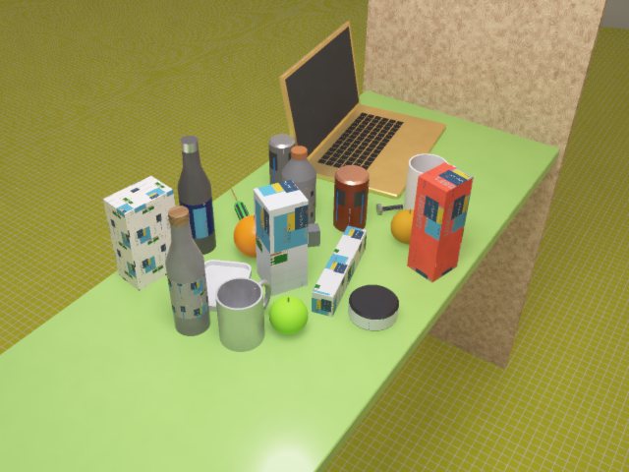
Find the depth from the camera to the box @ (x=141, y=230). around 4 ft
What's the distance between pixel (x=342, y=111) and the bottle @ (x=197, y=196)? around 2 ft
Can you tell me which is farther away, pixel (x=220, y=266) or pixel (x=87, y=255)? pixel (x=87, y=255)
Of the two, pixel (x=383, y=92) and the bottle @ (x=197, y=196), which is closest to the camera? the bottle @ (x=197, y=196)
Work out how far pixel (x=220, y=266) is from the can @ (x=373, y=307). around 1 ft
